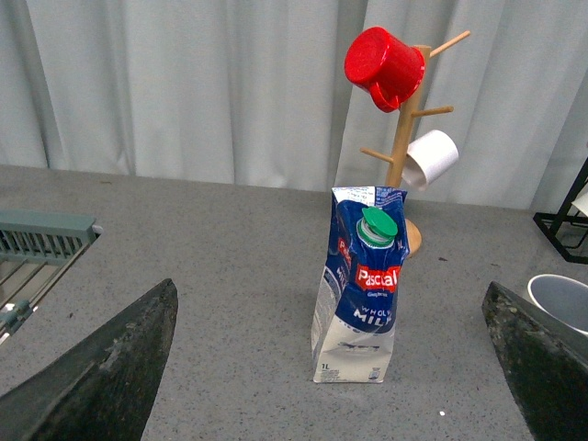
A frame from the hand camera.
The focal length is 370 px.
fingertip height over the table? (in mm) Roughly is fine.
273 mm
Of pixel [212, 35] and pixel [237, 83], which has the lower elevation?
pixel [237, 83]
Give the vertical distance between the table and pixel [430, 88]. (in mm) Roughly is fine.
214 mm
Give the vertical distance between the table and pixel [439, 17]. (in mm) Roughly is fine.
314 mm
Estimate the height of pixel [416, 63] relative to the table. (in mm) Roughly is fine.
276 mm
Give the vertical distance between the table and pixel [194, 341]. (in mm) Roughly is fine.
0 mm
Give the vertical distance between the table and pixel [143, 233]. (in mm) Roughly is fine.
0 mm
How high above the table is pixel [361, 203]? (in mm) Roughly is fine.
196 mm
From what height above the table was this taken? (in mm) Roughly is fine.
347 mm
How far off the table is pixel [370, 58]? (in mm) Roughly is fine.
279 mm
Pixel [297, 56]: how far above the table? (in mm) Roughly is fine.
244 mm
